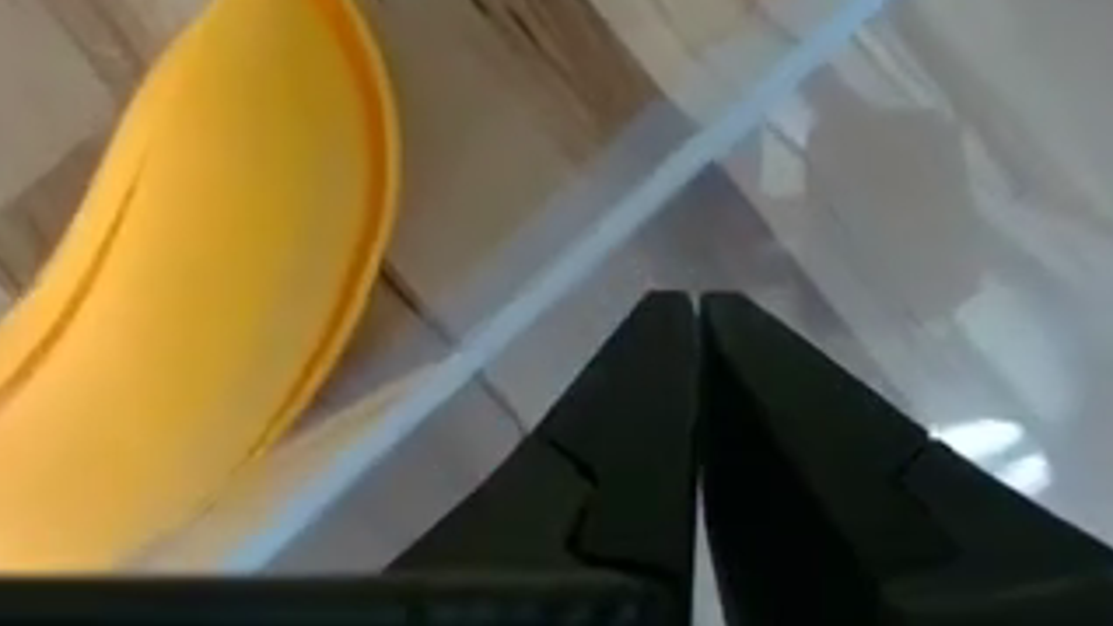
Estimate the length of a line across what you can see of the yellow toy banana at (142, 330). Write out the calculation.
Actual size ≈ 3.5 cm
Edge pixels: (54, 250), (269, 445)
Apparent size = √((269 - 54)² + (445 - 250)²) = 290 px
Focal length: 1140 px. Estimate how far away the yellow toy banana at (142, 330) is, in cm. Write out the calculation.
Distance from the camera = focal length × actual size / apparent size = 1140 × 3.5 / 290 = 13.8 cm
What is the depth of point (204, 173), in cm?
13.4
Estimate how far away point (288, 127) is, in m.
0.138
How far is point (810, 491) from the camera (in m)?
0.068
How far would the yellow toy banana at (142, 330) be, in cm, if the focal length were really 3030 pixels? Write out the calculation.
Distance from the camera = focal length × actual size / apparent size = 3030 × 3.5 / 290 = 36.6 cm
